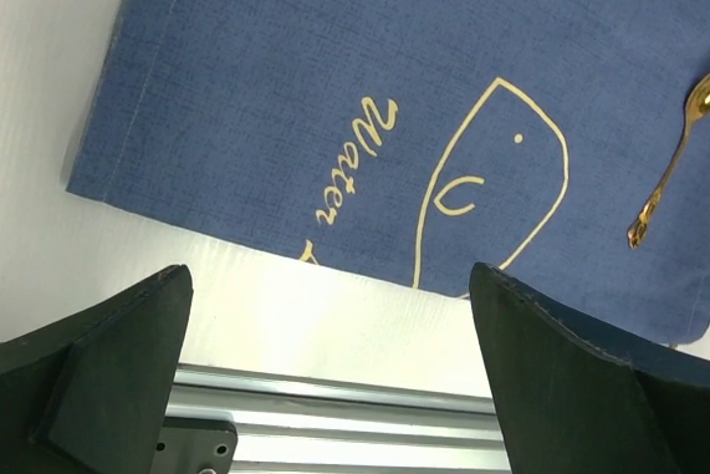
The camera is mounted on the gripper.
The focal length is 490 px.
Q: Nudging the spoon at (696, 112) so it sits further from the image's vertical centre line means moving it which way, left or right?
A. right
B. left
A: A. right
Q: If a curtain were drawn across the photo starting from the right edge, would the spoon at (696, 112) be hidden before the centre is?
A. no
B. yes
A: B. yes
